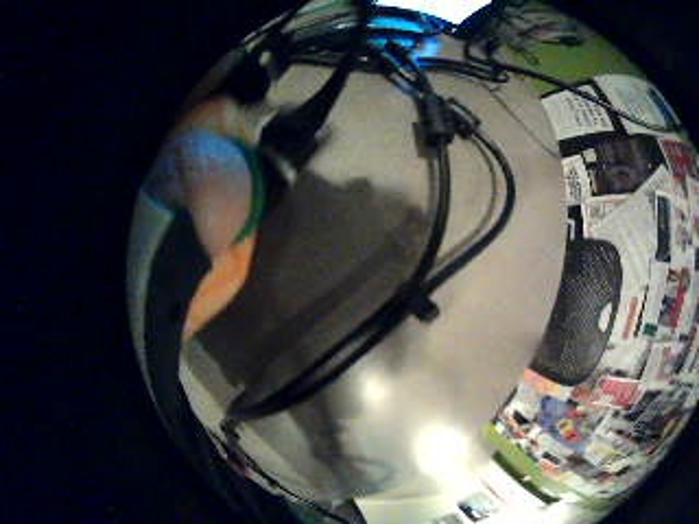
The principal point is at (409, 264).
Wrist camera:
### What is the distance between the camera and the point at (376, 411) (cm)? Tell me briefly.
Approximately 7.5 cm.

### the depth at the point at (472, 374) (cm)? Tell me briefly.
Looks like 9.4 cm.

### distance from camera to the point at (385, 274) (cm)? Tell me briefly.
I'd say 7.6 cm.

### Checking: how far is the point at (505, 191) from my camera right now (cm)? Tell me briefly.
It's about 10.4 cm away.

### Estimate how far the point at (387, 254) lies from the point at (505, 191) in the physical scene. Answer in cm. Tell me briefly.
approx 9.2 cm

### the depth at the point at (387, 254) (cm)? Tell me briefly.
The point at (387, 254) sits about 7.6 cm away.

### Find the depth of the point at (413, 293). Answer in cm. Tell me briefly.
Estimated at 7.4 cm.

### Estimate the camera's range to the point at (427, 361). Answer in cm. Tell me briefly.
8.5 cm, roughly.

